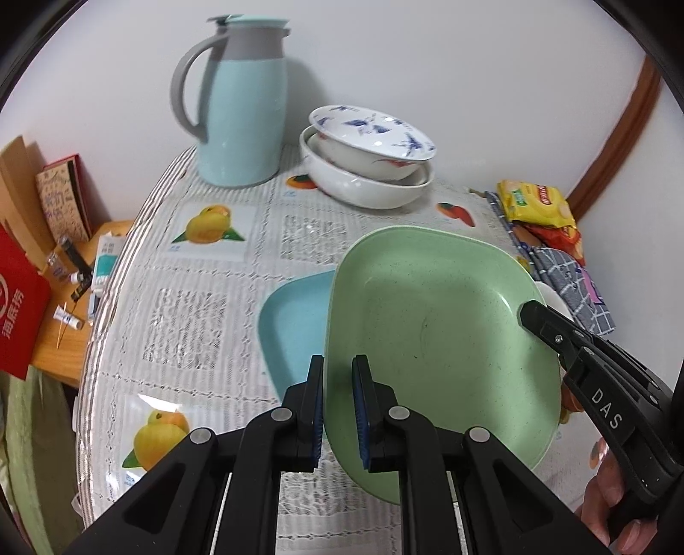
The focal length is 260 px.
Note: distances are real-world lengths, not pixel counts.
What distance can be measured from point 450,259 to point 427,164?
0.267m

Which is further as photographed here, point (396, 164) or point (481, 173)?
point (481, 173)

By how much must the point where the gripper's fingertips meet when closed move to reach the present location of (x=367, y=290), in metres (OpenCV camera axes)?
(0.017, -0.038, 0.018)

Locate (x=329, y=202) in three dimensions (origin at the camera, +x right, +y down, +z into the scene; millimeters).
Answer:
(-11, -130, 343)

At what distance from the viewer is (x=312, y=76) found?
30.6 centimetres

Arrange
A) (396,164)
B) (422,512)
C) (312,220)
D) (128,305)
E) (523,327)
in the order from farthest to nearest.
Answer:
(312,220) → (396,164) → (128,305) → (523,327) → (422,512)

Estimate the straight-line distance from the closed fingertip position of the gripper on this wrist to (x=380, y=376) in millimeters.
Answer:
24

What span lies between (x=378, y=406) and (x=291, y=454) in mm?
32

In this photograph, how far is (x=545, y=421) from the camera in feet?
0.366

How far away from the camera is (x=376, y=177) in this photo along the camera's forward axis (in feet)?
0.986

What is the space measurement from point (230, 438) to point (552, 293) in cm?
41.1

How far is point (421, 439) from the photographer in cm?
6.3

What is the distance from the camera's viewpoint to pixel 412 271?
15.9 centimetres

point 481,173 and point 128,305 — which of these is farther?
point 481,173

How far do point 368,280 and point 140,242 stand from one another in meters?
0.274

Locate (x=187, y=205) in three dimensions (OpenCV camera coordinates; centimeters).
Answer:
(-19.3, -11.8, 28.5)

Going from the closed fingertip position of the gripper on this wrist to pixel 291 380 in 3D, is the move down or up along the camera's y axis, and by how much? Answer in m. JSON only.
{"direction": "down", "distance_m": 0.033}

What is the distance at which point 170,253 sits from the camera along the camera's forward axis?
244 mm

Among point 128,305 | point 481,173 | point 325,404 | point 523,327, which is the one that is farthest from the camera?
point 481,173

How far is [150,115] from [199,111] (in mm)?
202

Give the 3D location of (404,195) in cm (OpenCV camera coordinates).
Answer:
(8.4, -12.8, 30.6)

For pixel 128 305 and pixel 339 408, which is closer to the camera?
pixel 339 408

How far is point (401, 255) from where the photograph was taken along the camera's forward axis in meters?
0.155

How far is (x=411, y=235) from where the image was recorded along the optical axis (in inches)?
5.81

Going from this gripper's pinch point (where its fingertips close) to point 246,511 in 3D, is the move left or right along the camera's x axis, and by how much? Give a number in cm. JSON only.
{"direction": "left", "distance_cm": 1.9}

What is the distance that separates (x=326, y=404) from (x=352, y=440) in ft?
0.076

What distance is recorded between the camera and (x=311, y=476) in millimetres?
174
